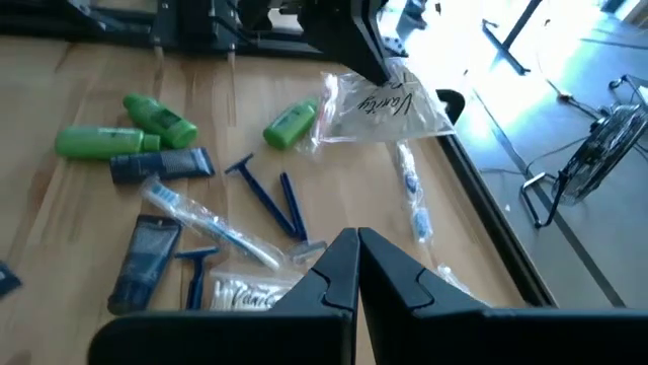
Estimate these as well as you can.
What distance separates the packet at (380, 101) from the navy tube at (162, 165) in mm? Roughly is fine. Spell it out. Two hundred forty-eight millimetres
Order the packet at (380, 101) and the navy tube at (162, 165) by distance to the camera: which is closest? The packet
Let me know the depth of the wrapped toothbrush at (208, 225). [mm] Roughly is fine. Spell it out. Three hundred thirty-seven millimetres
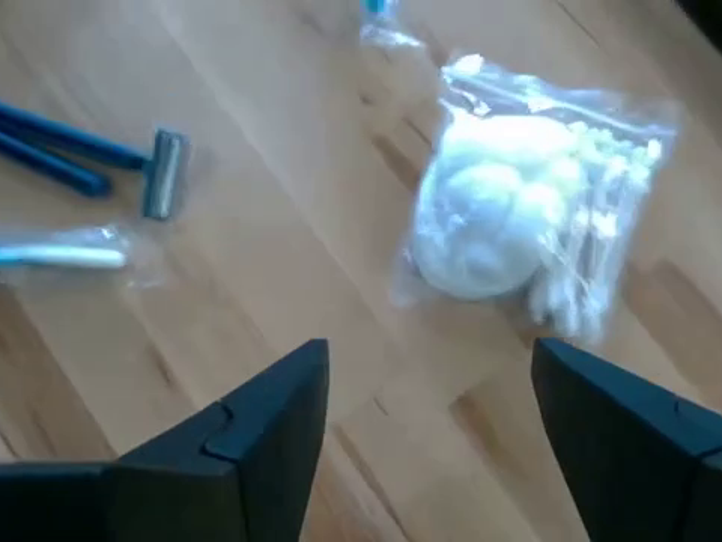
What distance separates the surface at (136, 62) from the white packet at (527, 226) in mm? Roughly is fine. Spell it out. One hundred ninety-four millimetres
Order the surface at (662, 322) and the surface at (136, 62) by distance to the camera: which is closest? The surface at (662, 322)
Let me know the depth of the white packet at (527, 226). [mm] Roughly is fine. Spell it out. One hundred seventy-eight millimetres
